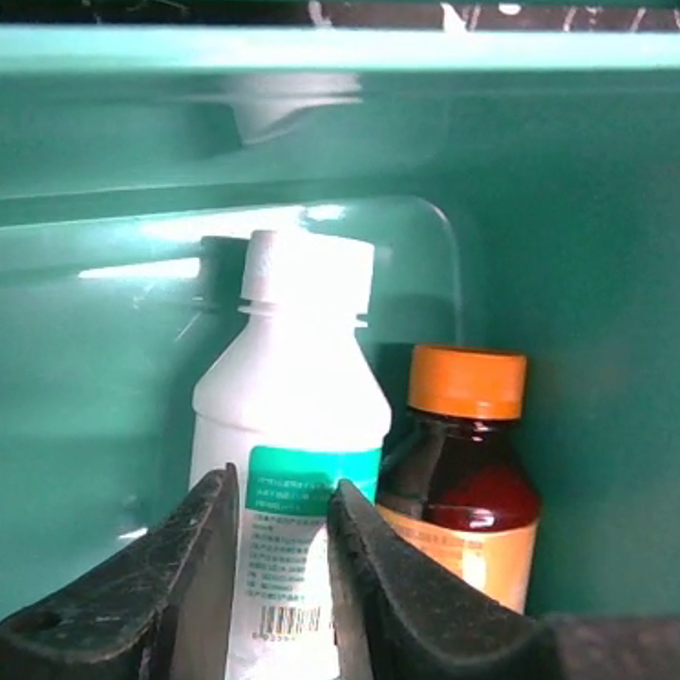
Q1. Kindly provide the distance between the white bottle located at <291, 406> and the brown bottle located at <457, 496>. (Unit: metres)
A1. approximately 0.053 m

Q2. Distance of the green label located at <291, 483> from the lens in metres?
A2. approximately 0.144 m

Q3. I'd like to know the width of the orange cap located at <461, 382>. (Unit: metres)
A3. approximately 0.016 m

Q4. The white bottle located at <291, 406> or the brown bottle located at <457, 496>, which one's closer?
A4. the white bottle

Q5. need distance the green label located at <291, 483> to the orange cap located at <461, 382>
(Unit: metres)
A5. approximately 0.053 m

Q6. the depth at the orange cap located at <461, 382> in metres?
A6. approximately 0.172 m

